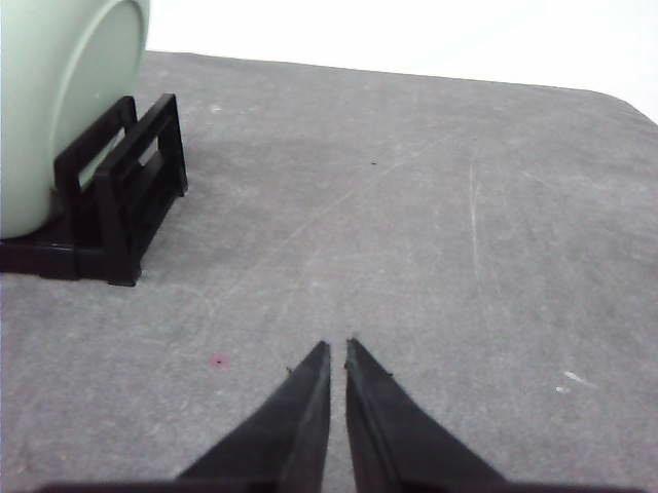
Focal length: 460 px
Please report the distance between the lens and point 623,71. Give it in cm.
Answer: 67.1cm from the camera.
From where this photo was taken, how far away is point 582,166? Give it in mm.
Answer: Depth: 475mm.
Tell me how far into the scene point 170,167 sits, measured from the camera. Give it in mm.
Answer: I'd estimate 342mm.
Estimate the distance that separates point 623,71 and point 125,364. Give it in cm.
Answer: About 74.4cm, straight-line.
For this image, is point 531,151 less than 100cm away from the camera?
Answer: yes
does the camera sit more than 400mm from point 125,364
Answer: no
